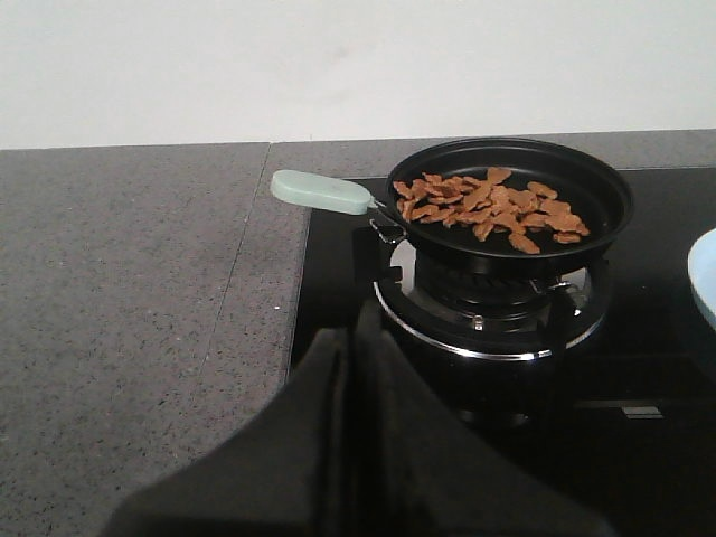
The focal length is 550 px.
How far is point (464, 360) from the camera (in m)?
0.366
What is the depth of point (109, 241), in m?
0.508
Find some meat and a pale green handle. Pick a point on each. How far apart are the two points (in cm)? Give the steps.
Meat: pixel (489, 208), depth ~ 38.3 cm
Pale green handle: pixel (321, 191), depth ~ 34.2 cm
Offset in the image plane ~ 11.5 cm
Depth offset = 38.3 - 34.2 = 4.1 cm
Total distance = sqrt(offset in the image plane**2 + depth offset**2) = sqrt(11.5**2 + 4.1**2) = 12.2 cm
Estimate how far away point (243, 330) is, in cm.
40.6
